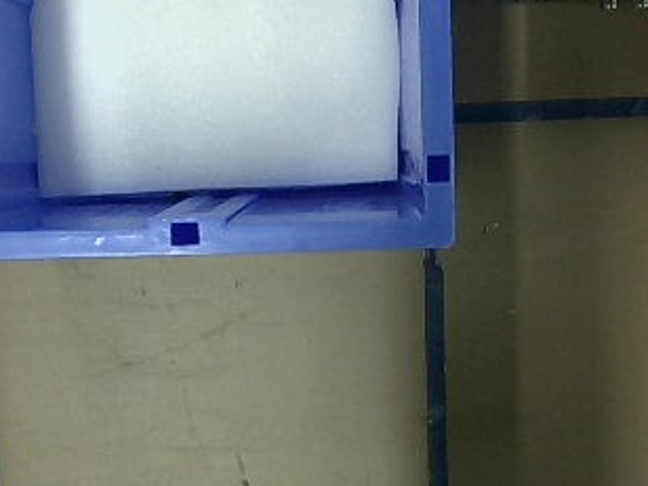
What's the depth of pixel column 144, row 312 in this frame? Use meters. 0.488 m
Does the camera see pixel column 402, row 226 at a greater distance than pixel column 413, row 257? Yes or no? no
i need the depth for pixel column 367, row 99
Use meters. 0.426 m
In the actual world, pixel column 144, row 312 is how far from pixel column 596, row 30? Use meters. 0.261 m
